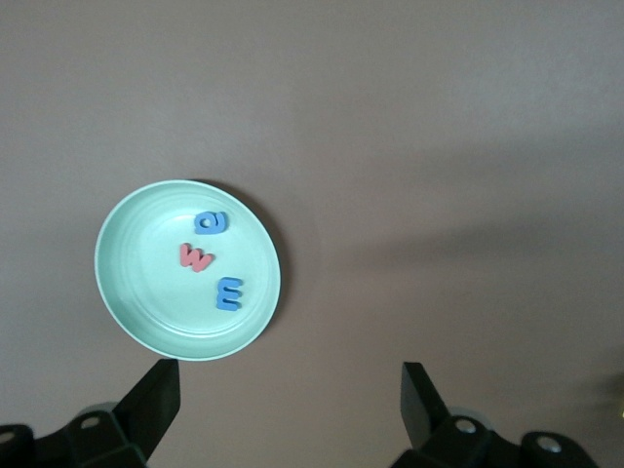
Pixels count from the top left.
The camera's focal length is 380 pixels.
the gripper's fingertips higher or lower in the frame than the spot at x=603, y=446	higher
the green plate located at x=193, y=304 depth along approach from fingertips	25.9 centimetres
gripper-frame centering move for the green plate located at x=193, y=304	left 12.7 centimetres and down 3.6 centimetres
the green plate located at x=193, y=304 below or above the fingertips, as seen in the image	above
